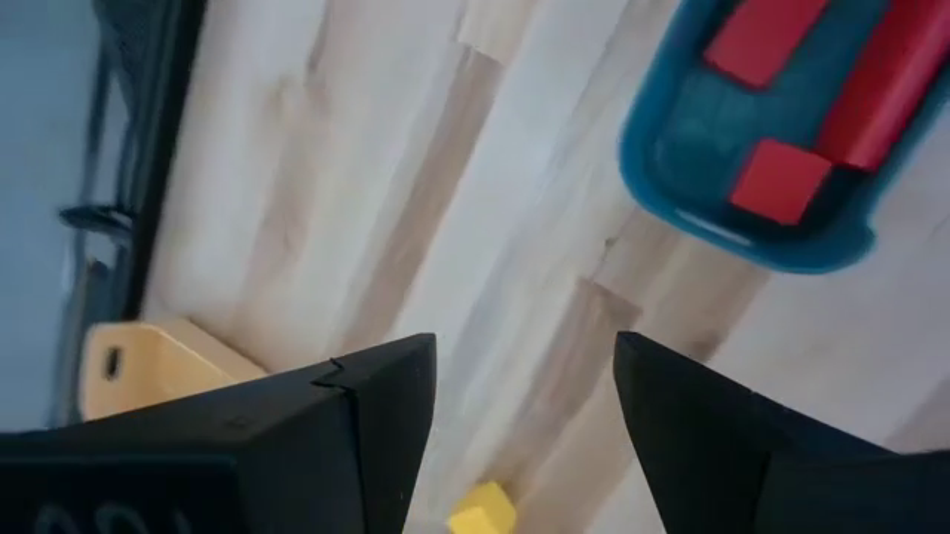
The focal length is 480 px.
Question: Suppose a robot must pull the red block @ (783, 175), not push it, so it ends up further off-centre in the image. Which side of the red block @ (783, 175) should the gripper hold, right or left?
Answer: Right

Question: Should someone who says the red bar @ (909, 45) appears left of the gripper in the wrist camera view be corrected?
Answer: Yes

